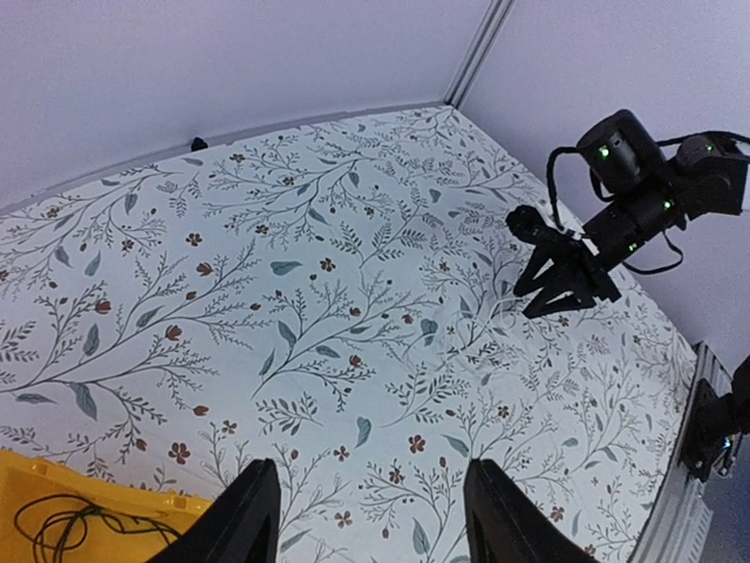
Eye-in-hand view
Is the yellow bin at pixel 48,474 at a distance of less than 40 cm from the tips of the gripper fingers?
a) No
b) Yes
b

